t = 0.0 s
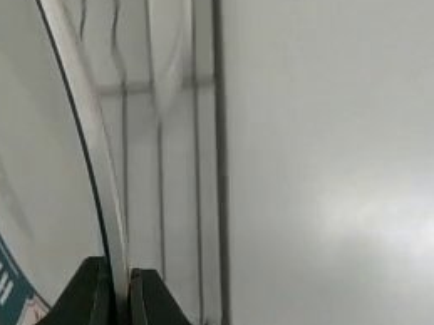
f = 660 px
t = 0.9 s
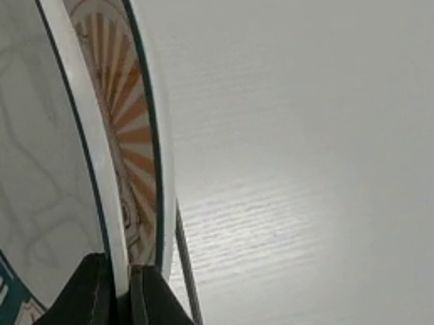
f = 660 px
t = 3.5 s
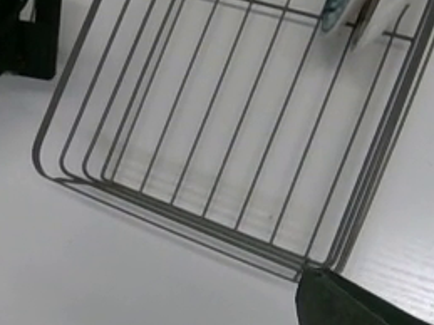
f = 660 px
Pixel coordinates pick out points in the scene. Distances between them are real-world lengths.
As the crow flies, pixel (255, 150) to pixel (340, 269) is 121 mm.
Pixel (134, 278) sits 574 mm from the camera.
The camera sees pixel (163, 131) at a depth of 598 mm.
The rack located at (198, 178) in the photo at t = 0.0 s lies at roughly 534 mm from the camera.
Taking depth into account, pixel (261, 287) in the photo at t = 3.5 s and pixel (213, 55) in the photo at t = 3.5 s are 209 mm apart.
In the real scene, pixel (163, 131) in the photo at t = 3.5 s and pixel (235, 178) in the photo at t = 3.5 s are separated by 81 mm, point to point.
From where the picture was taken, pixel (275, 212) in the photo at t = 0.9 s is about 423 mm away.
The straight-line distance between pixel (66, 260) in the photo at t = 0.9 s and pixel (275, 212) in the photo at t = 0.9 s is 243 mm.
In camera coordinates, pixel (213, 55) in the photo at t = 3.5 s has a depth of 601 mm.
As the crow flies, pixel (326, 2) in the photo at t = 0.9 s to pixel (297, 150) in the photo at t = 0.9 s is 105 mm.
